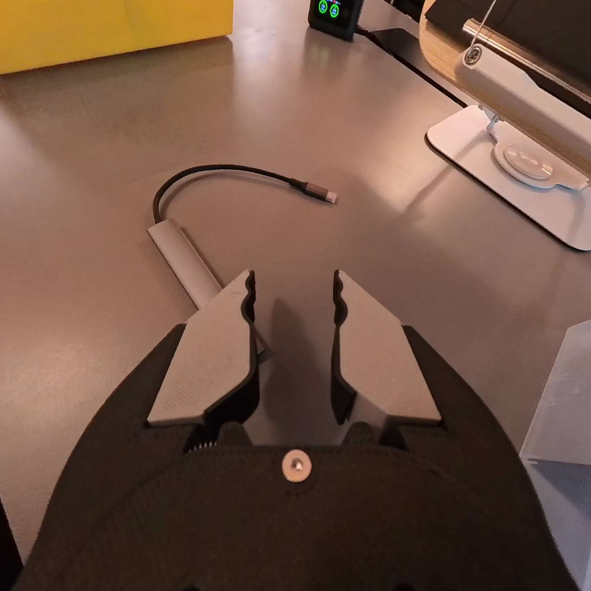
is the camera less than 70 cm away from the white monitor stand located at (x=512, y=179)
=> Yes
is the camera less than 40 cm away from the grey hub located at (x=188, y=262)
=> Yes
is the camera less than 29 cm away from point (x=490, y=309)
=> Yes
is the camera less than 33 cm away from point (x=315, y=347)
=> Yes
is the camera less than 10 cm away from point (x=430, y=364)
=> Yes
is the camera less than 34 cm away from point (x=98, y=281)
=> Yes
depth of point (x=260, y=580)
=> 3.7 cm
